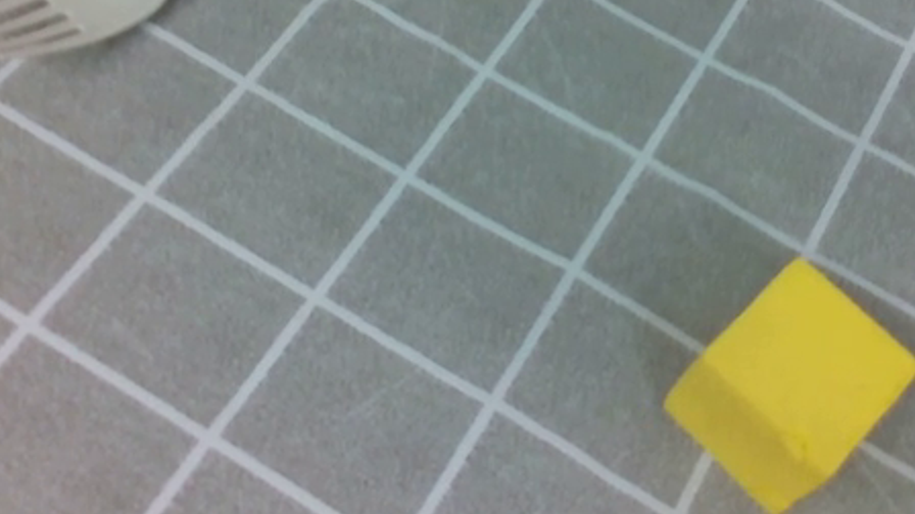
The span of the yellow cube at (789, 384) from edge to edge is 45 millimetres.
